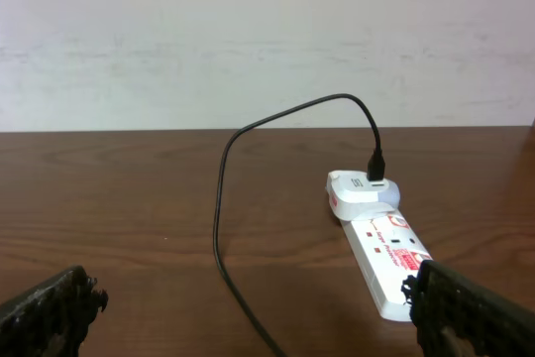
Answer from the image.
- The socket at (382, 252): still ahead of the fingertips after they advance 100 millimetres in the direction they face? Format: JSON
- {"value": true}
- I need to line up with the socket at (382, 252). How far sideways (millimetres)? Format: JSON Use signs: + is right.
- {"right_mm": 127}
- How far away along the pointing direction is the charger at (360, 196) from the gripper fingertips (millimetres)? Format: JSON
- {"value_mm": 227}
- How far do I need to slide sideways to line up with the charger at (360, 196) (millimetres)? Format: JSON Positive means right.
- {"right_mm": 119}
